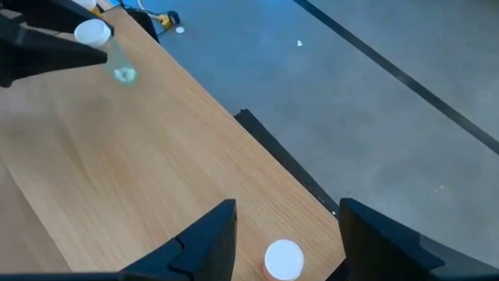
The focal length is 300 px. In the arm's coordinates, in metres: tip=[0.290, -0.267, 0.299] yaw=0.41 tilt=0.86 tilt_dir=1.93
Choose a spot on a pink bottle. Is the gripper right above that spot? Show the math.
Pink bottle: pixel (284, 260)
Spot straight below the gripper: (271, 259)
Error right in the image ~ 0.009 m
Error up in the image ~ 0.000 m
Image right, in the arm's axes = (cos(yaw), sin(yaw)) = (cos(0.41), sin(0.41)) = (0.917, 0.399)
Image up, in the arm's axes = (-sin(yaw), cos(yaw)) = (-0.399, 0.917)
Move = error right * image right + error up * image up = 0.009 * (0.917, 0.399) + 0.000 * (-0.399, 0.917) = (0.008, 0.004) m
New position = tip + move = (0.290, -0.267) + (0.008, 0.004) = (0.298, -0.263) m
Distance to move = sqrt(0.008**2 + 0.004**2) = 0.009 m
Lined up (within 0.02 m)? 0.009 < 0.02, so yes
